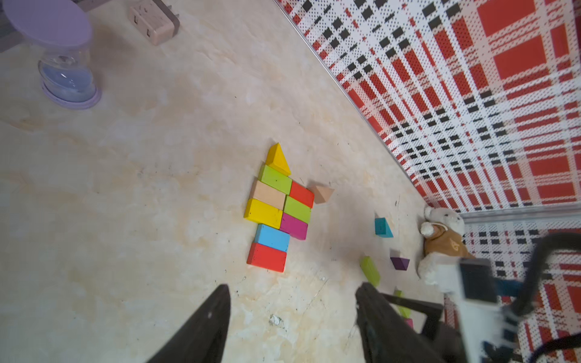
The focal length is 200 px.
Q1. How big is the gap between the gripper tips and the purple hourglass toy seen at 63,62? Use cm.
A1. 24.8 cm

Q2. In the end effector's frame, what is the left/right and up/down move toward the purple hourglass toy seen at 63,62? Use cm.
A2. left: 19.0 cm, up: 9.3 cm

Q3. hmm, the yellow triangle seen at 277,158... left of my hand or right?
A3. left

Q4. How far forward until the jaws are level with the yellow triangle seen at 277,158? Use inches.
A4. 10.4 in

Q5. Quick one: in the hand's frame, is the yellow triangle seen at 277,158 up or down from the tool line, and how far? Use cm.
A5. down: 3.9 cm

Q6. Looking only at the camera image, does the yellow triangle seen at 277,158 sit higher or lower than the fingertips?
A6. higher

